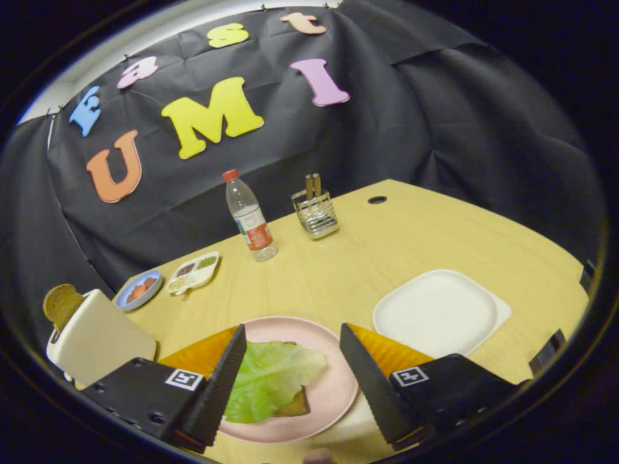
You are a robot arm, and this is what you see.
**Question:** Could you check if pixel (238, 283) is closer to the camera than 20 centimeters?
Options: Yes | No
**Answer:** No

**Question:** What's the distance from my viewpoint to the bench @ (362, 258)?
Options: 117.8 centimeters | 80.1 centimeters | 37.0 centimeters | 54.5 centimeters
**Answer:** 37.0 centimeters

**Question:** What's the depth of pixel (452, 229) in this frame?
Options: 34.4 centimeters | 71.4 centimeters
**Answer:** 34.4 centimeters

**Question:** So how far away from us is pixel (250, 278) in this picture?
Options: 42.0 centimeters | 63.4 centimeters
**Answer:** 42.0 centimeters

